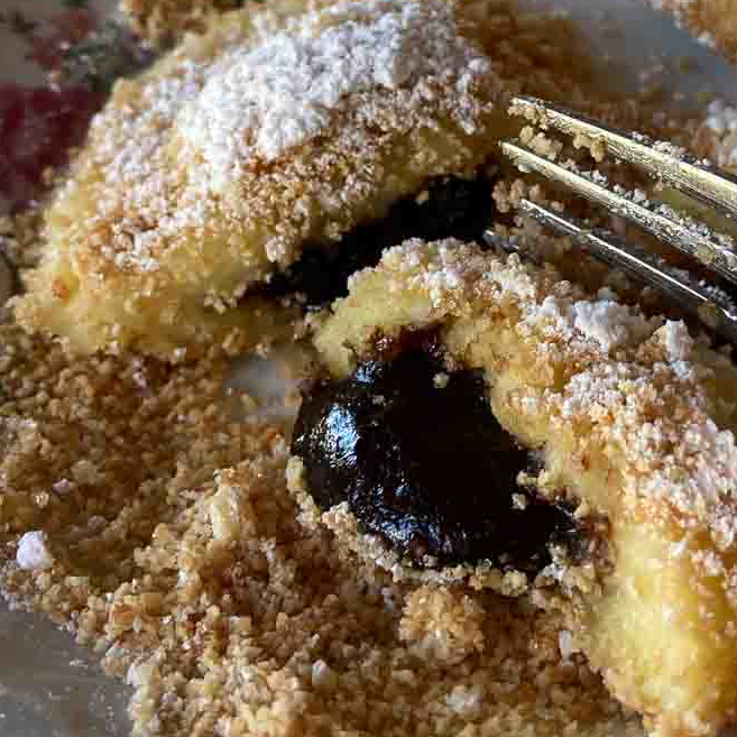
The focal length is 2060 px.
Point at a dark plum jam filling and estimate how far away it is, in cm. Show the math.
Location: (427, 462)
Edge pixels: (320, 384), (550, 555)
Apparent span = √((550 − 320)² + (555 − 384)²) = 287 px
True span ≈ 2.7 cm
Distance = focal length × true span / apparent span = 2060 × 2.7 / 287 = 19.4 cm
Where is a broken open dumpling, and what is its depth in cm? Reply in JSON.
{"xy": [632, 478], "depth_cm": 18.9}
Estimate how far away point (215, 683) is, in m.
0.189
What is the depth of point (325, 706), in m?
0.187
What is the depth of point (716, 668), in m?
0.182
